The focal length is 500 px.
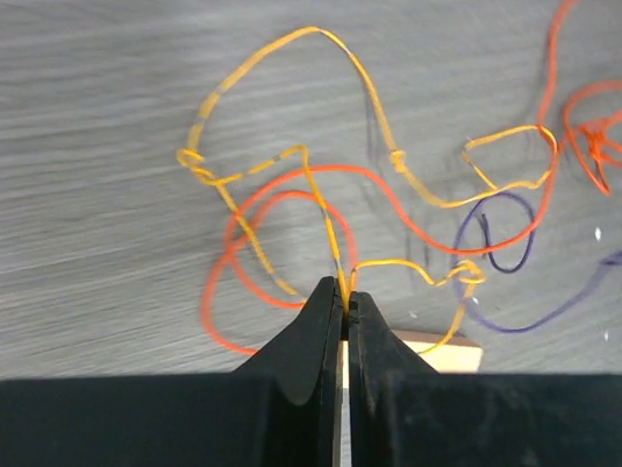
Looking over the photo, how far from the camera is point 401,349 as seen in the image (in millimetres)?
92

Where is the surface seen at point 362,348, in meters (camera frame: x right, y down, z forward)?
(0.010, 0.021, 0.093)

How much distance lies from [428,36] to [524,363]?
0.566 ft

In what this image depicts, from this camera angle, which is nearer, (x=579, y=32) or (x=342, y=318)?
(x=342, y=318)

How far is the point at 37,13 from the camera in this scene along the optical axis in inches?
6.96

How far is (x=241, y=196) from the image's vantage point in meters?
0.20

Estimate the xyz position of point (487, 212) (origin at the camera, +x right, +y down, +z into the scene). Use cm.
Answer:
(8.6, -1.0, 23.7)

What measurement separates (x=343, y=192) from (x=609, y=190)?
15.0cm

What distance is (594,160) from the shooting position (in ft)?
0.81

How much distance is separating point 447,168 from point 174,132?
118 mm

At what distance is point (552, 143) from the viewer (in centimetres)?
23.9

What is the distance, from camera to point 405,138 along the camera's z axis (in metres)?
0.22

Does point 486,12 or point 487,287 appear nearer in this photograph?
point 486,12

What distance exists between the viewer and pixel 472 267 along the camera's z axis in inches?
9.45

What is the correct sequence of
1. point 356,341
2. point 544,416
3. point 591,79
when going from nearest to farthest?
1. point 544,416
2. point 356,341
3. point 591,79

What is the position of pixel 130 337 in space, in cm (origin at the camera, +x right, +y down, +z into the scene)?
(-7.1, 4.1, 20.5)

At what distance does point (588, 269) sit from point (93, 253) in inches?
9.50

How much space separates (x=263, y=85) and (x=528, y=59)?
0.412 feet

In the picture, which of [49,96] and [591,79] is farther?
[591,79]

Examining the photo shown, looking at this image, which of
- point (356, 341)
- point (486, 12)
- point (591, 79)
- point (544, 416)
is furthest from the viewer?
point (591, 79)

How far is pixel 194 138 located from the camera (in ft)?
0.65

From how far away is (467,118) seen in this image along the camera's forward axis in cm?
22.5

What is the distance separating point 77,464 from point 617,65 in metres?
0.29
